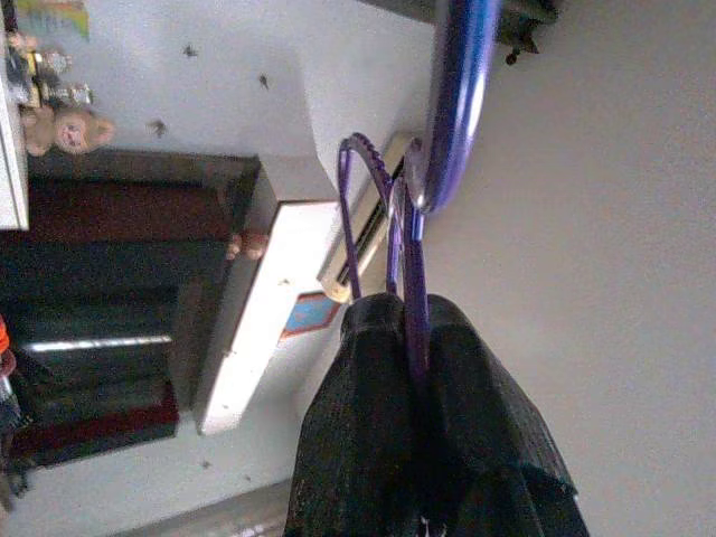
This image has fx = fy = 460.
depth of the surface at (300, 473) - 7 cm.
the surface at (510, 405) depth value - 6 cm.
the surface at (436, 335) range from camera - 7 cm.
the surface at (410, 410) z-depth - 7 cm.
